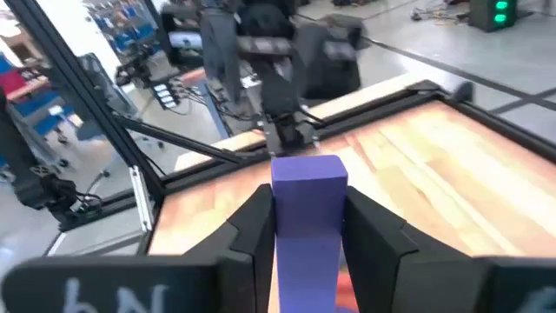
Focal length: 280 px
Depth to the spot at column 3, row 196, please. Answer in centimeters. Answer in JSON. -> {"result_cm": 328.5}
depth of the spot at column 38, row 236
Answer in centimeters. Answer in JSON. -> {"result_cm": 235.2}
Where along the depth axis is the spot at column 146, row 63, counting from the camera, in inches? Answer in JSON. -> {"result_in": 72.2}
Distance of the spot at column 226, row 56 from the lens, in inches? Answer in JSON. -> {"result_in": 10.6}
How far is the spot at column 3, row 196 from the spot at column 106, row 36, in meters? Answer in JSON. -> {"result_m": 2.416}
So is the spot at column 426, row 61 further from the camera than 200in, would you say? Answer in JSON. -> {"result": false}
